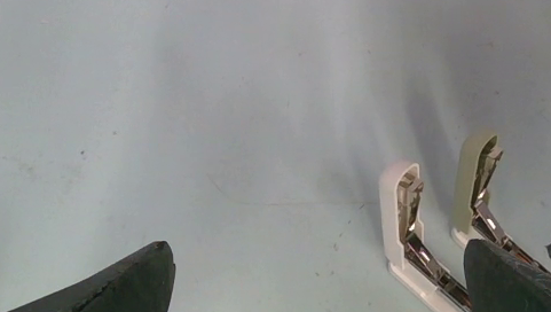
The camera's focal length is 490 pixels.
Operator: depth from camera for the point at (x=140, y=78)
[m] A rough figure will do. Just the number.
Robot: 0.49
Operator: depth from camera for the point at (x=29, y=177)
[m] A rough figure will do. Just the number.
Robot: 0.43
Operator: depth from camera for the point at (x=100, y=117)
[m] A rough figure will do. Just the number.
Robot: 0.46
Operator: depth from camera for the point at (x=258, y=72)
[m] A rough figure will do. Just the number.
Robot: 0.50
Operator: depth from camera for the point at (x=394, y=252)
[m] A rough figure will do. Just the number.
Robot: 0.37
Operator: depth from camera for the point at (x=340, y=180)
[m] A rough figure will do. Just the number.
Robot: 0.45
